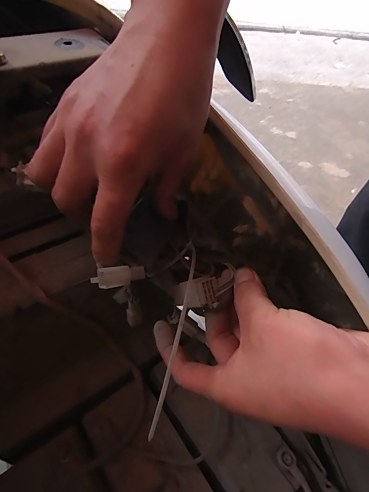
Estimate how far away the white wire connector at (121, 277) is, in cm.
20.2
